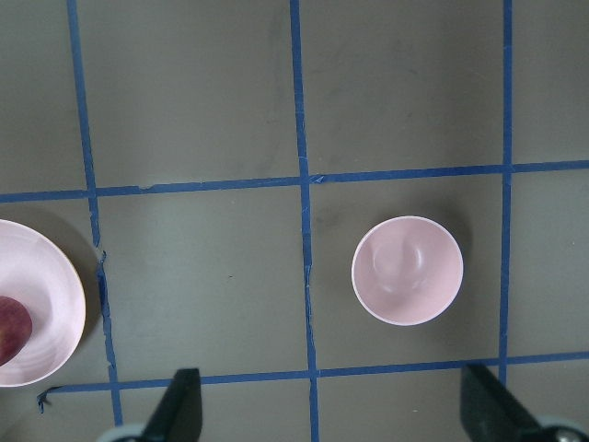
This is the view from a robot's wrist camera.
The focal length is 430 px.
Q1. To close the horizontal gap between the apple and the gripper by moving only the gripper, should it be shifted right or left?
A1. left

Q2. Which way should the bowl @ (408, 267) be pushed to move it toward the middle of the photo, left or right?
A2. left

